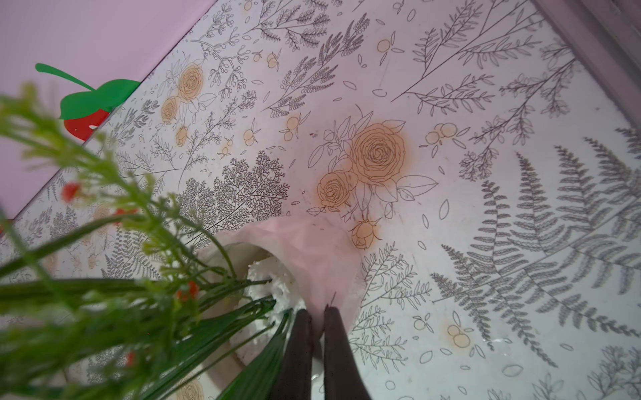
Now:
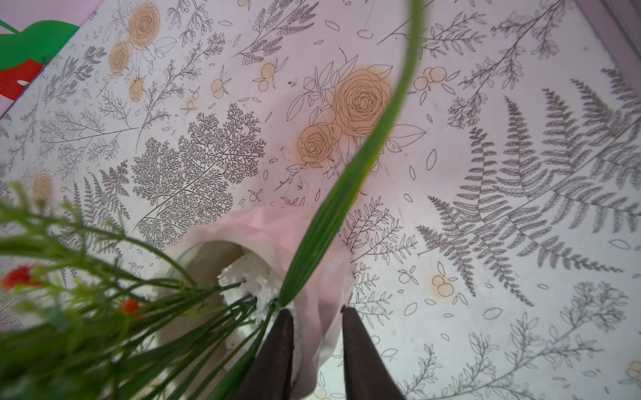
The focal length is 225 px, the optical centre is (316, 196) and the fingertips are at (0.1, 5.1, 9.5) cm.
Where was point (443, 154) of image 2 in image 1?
[456, 204]
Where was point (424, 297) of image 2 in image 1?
[440, 346]
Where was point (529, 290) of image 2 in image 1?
[551, 349]
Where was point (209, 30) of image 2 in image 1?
[243, 88]
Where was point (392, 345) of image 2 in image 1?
[408, 393]
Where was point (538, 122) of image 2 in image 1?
[551, 178]
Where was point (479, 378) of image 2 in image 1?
out of view
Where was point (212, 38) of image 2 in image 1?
[246, 95]
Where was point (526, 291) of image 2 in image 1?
[549, 350]
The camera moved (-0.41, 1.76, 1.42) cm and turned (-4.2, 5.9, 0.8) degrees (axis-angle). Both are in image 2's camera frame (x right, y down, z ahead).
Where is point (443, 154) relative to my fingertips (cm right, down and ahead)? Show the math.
In image 1: (456, 204)
Lens distortion: small, but non-square pixels can throw off triangulation
Estimated depth ≈ 13.9 cm
Right of the camera ≈ 7.9 cm
Down from the camera ≈ -2.4 cm
Offset = (right, down, depth) - fingertips = (7.9, -2.4, 13.9) - (0.1, 5.1, 9.5) = (7.8, -7.5, 4.4) cm
Would the fingertips close on that exact spot? no
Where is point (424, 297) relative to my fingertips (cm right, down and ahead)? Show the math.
In image 1: (440, 346)
Lens distortion: small, but non-square pixels can throw off triangulation
Estimated depth ≈ 14.4 cm
Right of the camera ≈ 6.9 cm
Down from the camera ≈ 6.1 cm
Offset = (right, down, depth) - fingertips = (6.9, 6.1, 14.4) - (0.1, 5.1, 9.5) = (6.8, 1.0, 4.9) cm
Would the fingertips close on that exact spot? no
